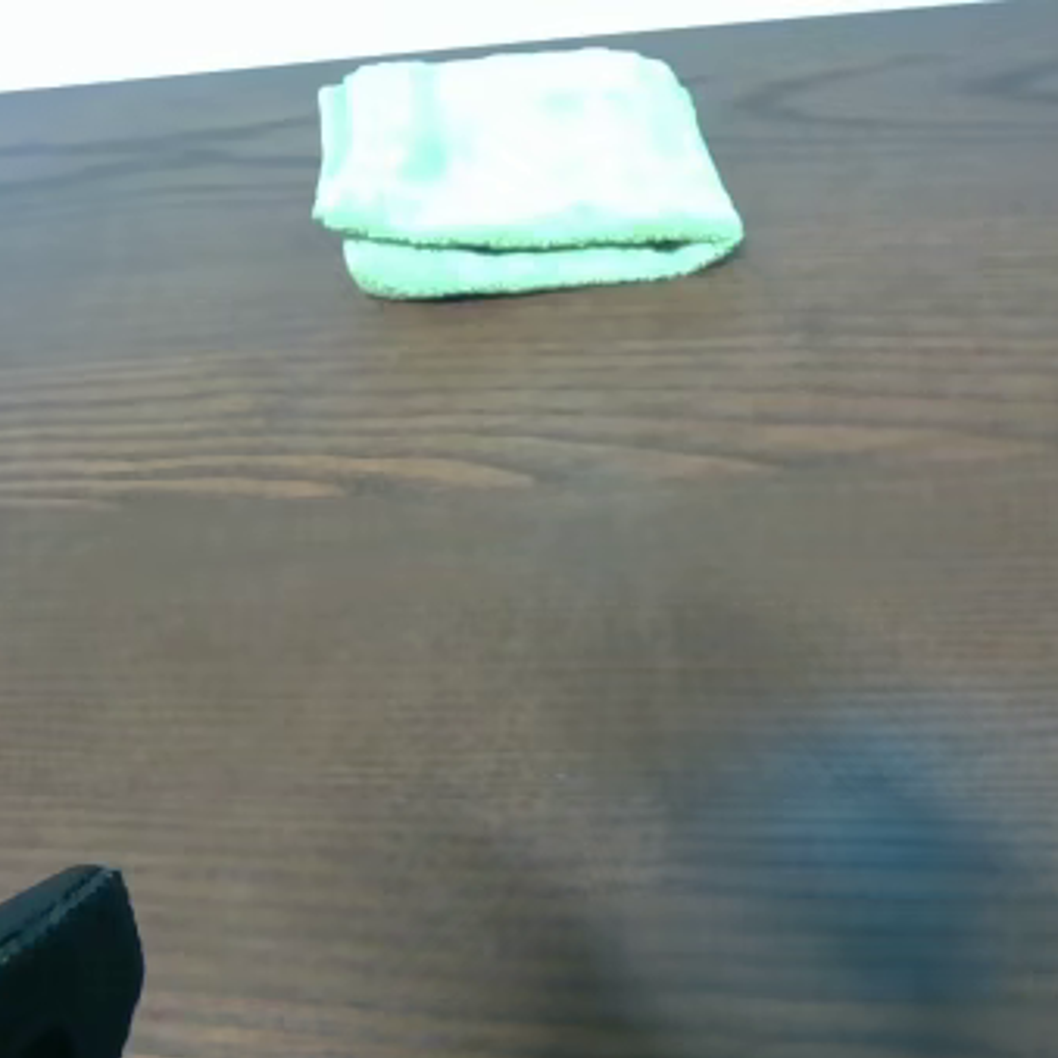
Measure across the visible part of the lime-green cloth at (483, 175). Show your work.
Actual span ≈ 14.6 cm
Opposite edges: (320, 187), (710, 159)
Span in pixels = √((710 − 320)² + (187 − 159)²) = 391 px
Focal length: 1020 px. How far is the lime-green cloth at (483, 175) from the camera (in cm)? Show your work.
Distance from the camera = focal length × actual span / span in pixels = 1020 × 14.6 / 391 = 38.1 cm
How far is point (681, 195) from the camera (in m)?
0.38
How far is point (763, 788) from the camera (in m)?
0.24
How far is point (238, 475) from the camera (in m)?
0.33
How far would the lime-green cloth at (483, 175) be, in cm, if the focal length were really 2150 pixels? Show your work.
Distance from the camera = focal length × actual span / span in pixels = 2150 × 14.6 / 391 = 80.3 cm
